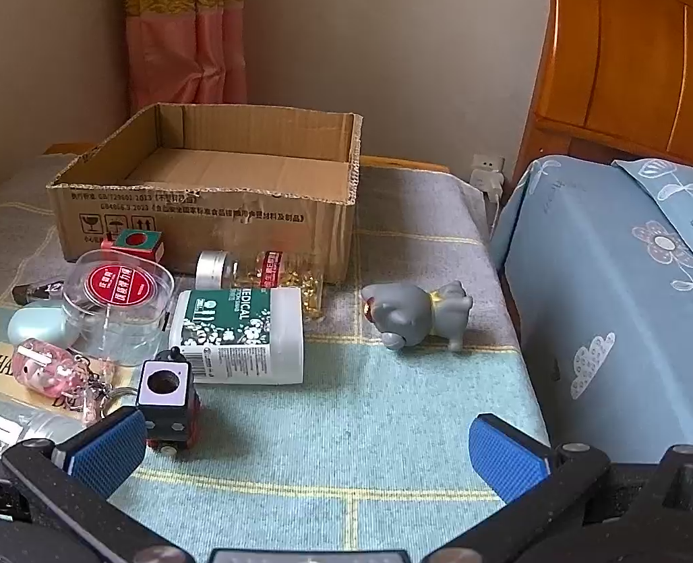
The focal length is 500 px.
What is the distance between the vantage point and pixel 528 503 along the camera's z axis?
0.070m

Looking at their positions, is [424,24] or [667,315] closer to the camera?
[667,315]

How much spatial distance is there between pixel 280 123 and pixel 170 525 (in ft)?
1.482

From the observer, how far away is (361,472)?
10.56 inches

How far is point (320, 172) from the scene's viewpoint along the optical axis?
0.547 m

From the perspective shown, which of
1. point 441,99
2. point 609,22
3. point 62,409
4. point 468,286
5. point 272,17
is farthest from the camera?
point 441,99

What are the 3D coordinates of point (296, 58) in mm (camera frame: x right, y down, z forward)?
(-115, -543, 1133)

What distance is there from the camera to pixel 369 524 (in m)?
0.242

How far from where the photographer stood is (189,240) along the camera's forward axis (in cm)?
37.2

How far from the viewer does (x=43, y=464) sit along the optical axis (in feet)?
0.238

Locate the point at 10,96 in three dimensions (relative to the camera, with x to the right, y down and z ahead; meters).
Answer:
(-0.457, -0.263, 0.545)

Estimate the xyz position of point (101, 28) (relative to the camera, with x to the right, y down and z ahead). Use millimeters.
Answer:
(-439, -471, 757)

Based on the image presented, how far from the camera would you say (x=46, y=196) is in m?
0.476

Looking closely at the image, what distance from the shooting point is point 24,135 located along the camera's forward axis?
1.958 feet

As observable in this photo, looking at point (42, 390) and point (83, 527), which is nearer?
point (83, 527)

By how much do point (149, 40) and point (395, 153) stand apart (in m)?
0.686

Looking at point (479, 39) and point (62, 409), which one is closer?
point (62, 409)

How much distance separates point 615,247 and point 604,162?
15.81 inches

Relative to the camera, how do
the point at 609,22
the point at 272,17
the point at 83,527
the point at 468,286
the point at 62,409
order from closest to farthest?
the point at 83,527 → the point at 62,409 → the point at 468,286 → the point at 609,22 → the point at 272,17

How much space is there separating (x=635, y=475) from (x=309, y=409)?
239 millimetres

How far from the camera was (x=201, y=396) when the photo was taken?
0.982ft

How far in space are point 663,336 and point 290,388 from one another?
20.79 inches

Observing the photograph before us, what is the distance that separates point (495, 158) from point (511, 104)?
0.516 ft
